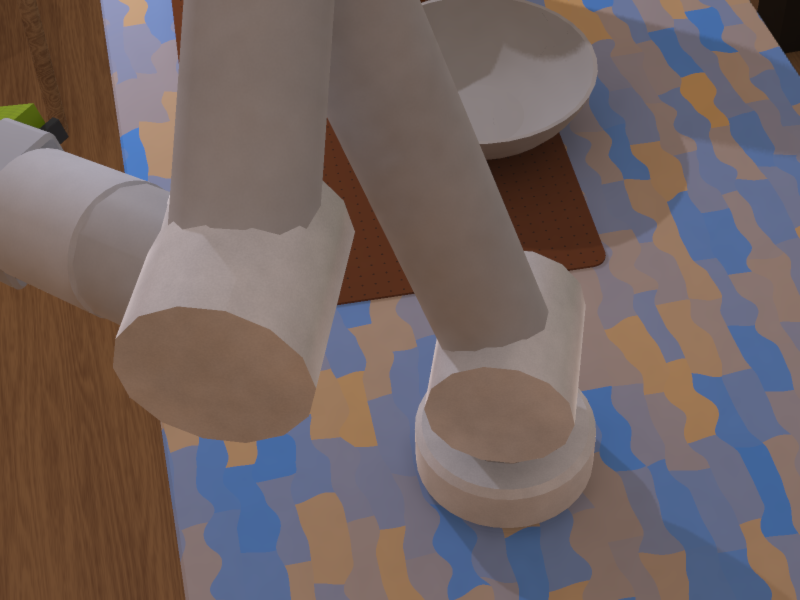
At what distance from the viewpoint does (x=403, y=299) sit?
963mm

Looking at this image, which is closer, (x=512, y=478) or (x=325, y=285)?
(x=325, y=285)

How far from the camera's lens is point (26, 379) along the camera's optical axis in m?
2.058

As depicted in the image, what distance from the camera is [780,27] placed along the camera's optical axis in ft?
8.071

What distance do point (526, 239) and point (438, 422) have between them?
242 mm

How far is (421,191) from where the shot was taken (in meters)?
0.687

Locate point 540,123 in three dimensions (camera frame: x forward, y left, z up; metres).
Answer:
(1.067, -0.101, 0.127)

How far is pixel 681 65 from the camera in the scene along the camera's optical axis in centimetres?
112.1

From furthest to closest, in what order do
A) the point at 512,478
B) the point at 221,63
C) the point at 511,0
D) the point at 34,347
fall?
the point at 34,347 > the point at 511,0 > the point at 512,478 > the point at 221,63

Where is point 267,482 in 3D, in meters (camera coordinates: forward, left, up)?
(0.866, 0.077, -0.107)

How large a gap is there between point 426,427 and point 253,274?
31.5 cm

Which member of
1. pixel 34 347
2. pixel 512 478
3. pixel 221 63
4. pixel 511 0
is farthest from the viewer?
pixel 34 347

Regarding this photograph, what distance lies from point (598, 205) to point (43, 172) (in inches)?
18.64

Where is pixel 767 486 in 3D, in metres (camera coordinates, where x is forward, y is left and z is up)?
(0.852, -0.211, -0.107)

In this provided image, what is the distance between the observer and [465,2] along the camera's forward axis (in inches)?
43.51

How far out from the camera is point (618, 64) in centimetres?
112.4

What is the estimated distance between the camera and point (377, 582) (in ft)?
2.679

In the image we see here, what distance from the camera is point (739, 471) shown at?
86.0 cm

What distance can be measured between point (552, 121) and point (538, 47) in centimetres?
7.2

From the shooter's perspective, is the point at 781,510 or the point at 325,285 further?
the point at 781,510

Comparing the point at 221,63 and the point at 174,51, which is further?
the point at 174,51

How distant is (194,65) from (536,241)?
1.502 feet

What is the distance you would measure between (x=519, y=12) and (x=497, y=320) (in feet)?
1.379
